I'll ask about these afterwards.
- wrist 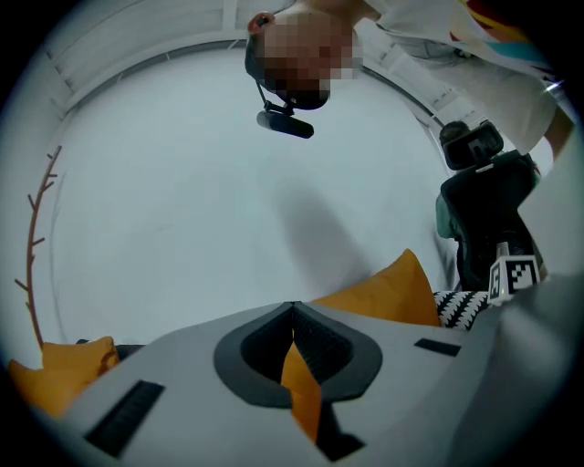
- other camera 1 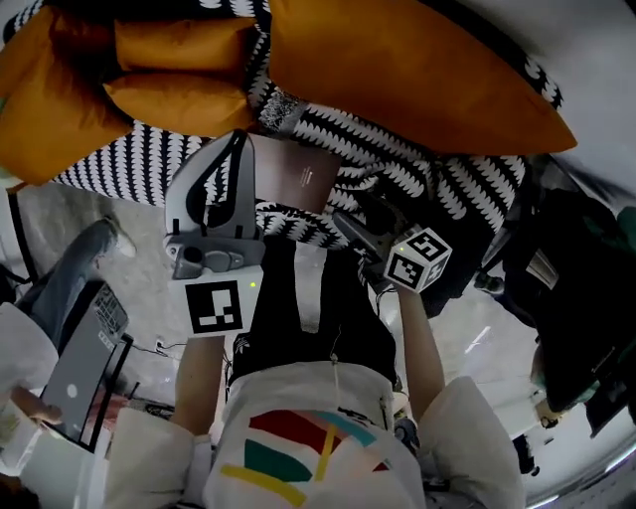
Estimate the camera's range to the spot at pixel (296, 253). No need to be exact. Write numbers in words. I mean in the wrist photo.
four hundred fifty-six millimetres
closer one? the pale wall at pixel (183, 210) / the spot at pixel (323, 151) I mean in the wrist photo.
the pale wall at pixel (183, 210)
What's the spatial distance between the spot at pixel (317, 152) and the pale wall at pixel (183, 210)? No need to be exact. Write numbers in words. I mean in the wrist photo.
five hundred seventy-two millimetres
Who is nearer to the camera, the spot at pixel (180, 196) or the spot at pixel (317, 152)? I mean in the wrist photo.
the spot at pixel (180, 196)
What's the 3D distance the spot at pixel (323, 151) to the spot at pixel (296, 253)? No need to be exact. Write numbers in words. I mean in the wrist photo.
four hundred sixty-four millimetres
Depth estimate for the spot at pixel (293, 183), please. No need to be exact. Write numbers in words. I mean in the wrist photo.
four hundred ninety-seven millimetres
